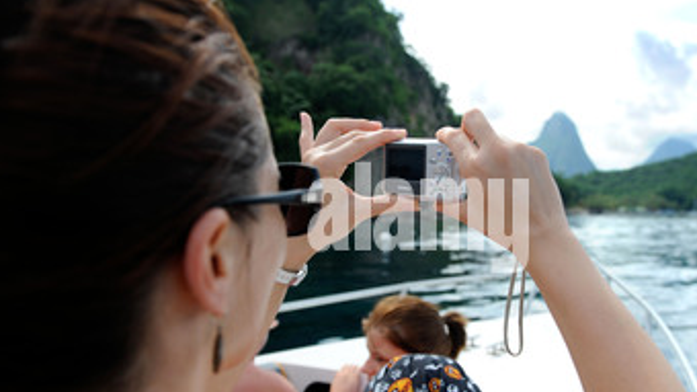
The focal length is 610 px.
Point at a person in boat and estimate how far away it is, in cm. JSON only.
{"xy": [445, 341], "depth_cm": 109.6}
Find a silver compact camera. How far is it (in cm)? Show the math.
Position in the image: (415, 171)
Edge pixels: (361, 161), (462, 179)
Apparent span = sqrt((462 - 361)**2 + (179 - 161)**2) = 103 px
Physical span ~ 10.5 cm
Depth = focal length * physical span / apparent span = 610 * 10.5 / 103 = 62.2 cm
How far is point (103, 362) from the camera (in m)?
0.39
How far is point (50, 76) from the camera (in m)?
0.35
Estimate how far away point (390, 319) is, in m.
1.08
